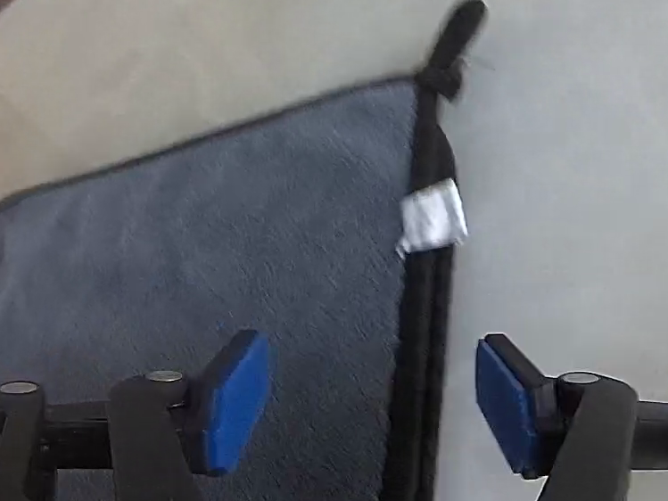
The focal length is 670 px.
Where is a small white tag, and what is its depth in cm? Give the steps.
Pixel: (431, 220)
Edge pixels: (401, 222), (462, 209)
Size in pixels = √((462 − 401)² + (222 − 209)²) = 62 px
Real size ≈ 1.9 cm
Depth = focal length × real size ÷ size in pixels = 670 × 1.9 ÷ 62 = 20.5 cm
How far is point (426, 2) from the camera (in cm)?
29.0
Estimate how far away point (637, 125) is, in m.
0.204
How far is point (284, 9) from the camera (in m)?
0.342
